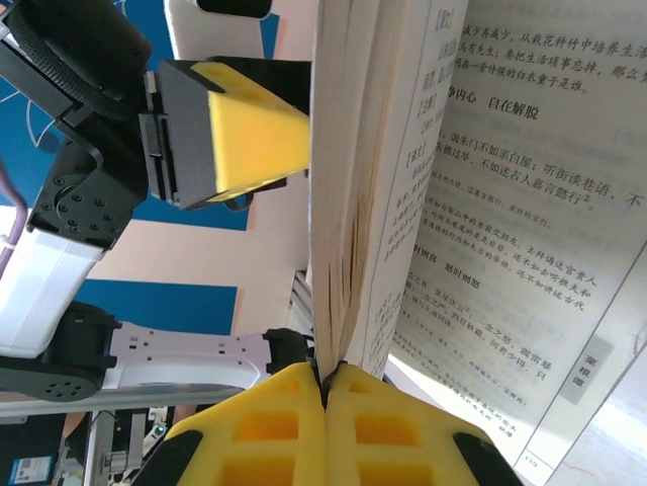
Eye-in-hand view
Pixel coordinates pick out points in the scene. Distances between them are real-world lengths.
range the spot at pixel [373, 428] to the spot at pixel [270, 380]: 2 cm.
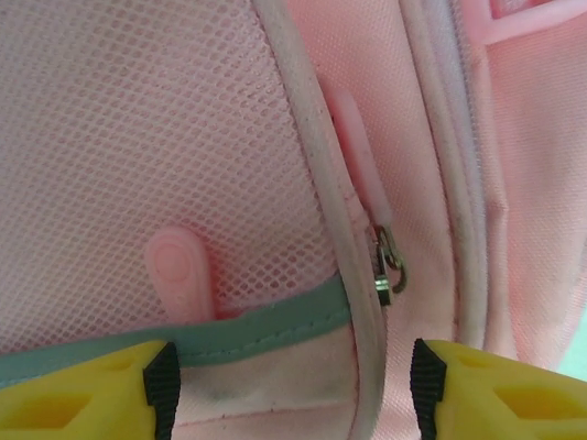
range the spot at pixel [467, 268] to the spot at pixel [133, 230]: 8 cm.
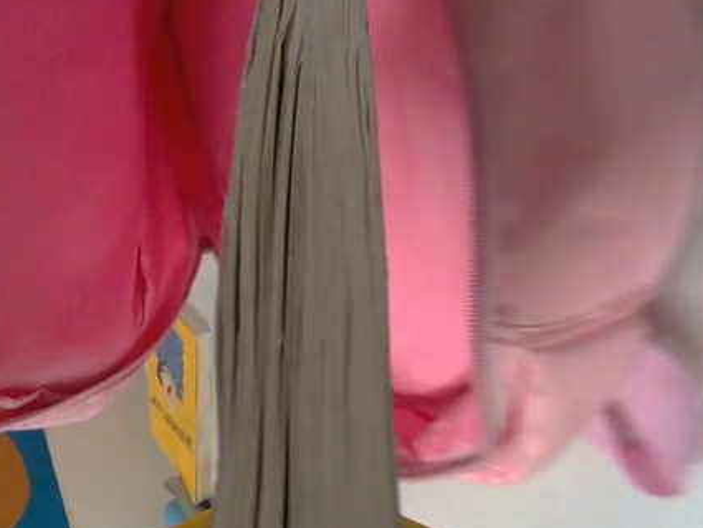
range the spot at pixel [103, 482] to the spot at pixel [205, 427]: 24 cm.
